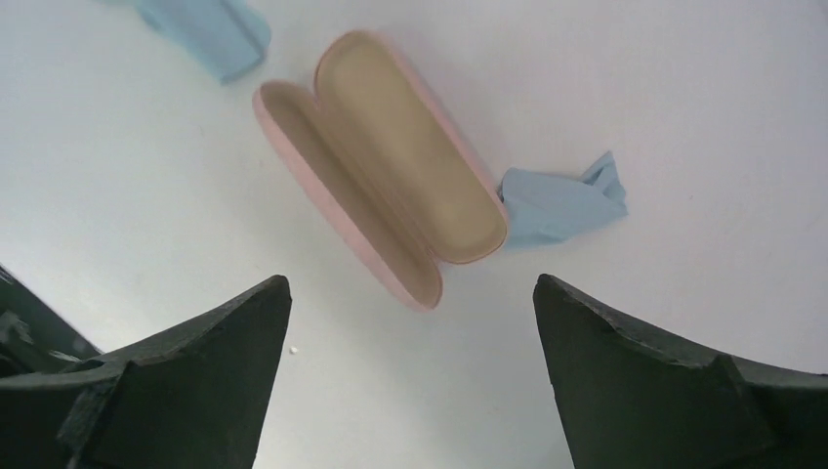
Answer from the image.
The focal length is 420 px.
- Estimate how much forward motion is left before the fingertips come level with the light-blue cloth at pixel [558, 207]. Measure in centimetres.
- 12.8 centimetres
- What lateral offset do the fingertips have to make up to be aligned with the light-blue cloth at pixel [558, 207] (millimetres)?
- right by 106 millimetres
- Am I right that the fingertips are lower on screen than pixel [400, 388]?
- no
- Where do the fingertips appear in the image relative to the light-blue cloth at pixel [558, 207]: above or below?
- below
